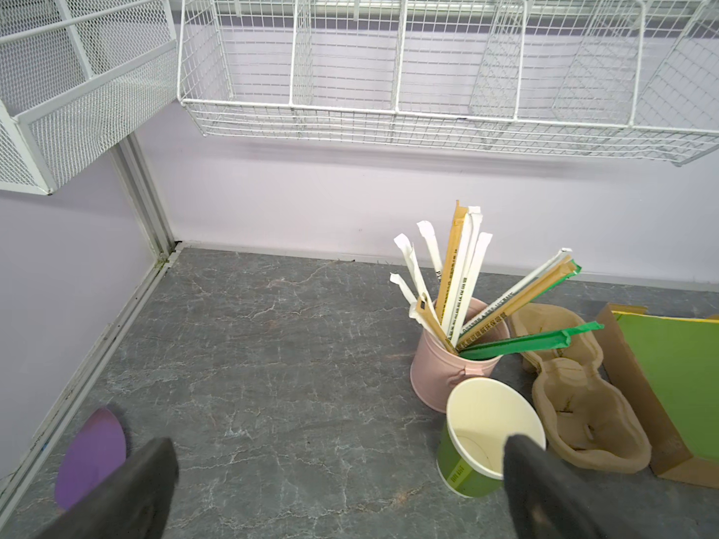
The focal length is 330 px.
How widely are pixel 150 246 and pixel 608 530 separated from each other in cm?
73.8

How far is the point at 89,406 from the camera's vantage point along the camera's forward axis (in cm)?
40.9

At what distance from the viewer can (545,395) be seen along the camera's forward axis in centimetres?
41.5

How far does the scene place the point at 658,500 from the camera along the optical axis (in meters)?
0.40

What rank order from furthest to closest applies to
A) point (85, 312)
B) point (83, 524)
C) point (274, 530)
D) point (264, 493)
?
point (85, 312) → point (264, 493) → point (274, 530) → point (83, 524)

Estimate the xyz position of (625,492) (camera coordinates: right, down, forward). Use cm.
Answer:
(29.5, 23.4, 39.8)

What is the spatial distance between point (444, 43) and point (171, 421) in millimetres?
579

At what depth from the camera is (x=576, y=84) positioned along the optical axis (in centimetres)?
47.3

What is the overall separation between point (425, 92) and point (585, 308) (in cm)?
42.6

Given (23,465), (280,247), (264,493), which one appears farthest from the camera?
(280,247)

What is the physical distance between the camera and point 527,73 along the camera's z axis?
1.530ft

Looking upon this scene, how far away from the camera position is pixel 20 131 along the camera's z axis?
0.22 m

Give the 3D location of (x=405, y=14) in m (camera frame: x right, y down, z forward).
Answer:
(0.043, -0.230, 0.324)

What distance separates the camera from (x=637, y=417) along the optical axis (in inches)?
17.34

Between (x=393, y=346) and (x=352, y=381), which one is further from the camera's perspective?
(x=393, y=346)

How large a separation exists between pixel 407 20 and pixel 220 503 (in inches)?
22.39

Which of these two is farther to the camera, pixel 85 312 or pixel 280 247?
pixel 280 247

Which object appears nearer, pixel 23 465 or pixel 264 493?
pixel 264 493

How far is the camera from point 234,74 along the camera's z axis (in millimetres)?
473

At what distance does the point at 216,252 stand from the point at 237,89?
0.28 metres

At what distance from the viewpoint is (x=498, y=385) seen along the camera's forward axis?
1.153 ft

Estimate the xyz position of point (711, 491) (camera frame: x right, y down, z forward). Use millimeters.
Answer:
(394, 234, 407)

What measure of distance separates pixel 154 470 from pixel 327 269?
0.54 metres
